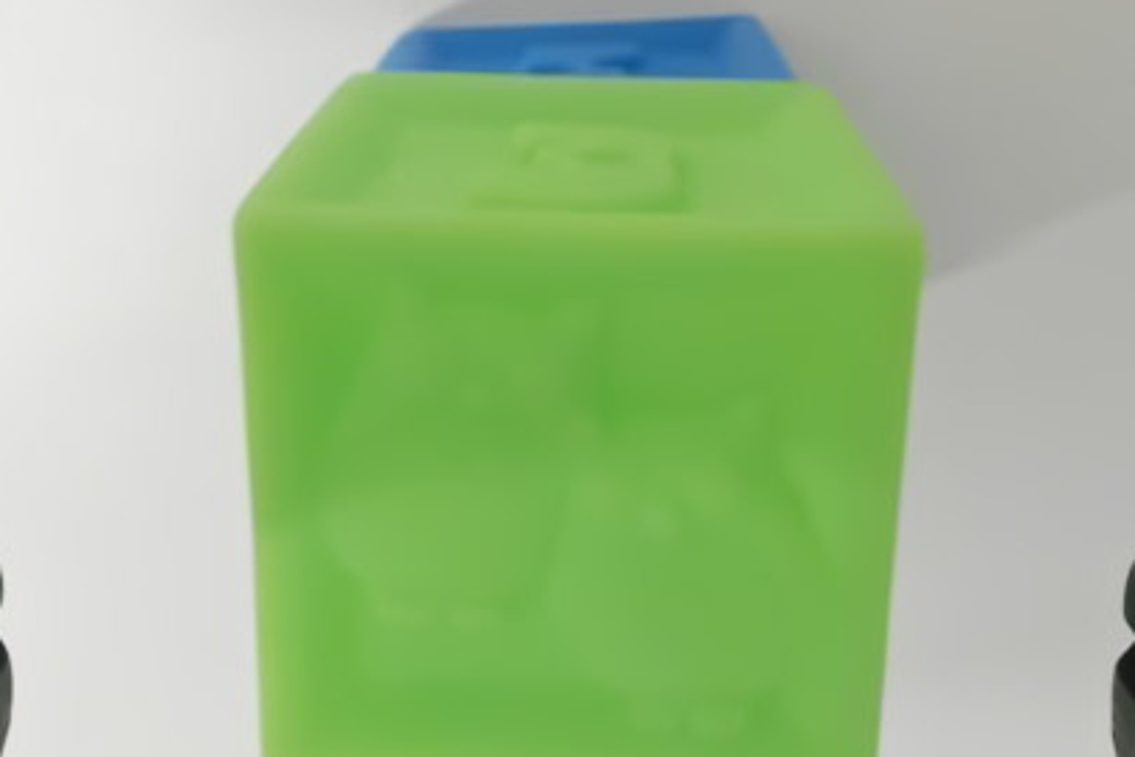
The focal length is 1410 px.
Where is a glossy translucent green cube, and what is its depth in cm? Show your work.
Location: (580, 327)
Endpoints: (248, 424), (902, 443)
Span in the image = sqrt((902 - 248)**2 + (443 - 424)**2) = 654 px
Actual span ~ 5.4 cm
Distance = focal length * actual span / span in the image = 1410 * 5.4 / 654 = 11.6 cm
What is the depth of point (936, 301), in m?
0.221
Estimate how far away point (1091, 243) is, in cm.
21.8
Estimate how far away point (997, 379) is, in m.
0.225
